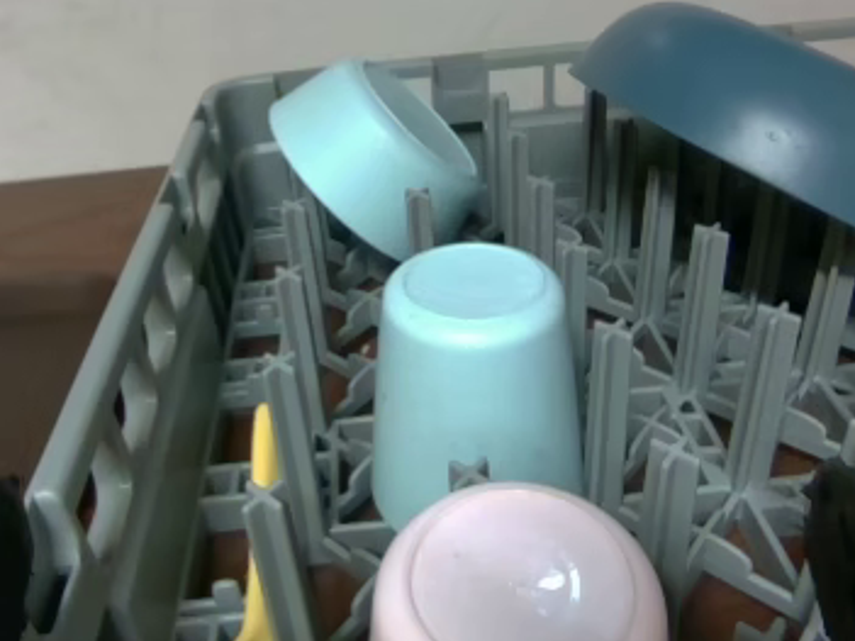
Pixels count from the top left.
<question>What's the depth of the pink cup @ column 520, row 595 in this frame in inches?</question>
<answer>6.0 inches.</answer>
<question>In the wrist image, what vertical offset does the pink cup @ column 520, row 595 have from the end effector's pointing axis in inches?</question>
<answer>Down by 2.1 inches.</answer>
<question>Which way, and how far, should the hand shift sideways to be centered on the pink cup @ column 520, row 595 in inches?</question>
<answer>Right by 0.9 inches.</answer>
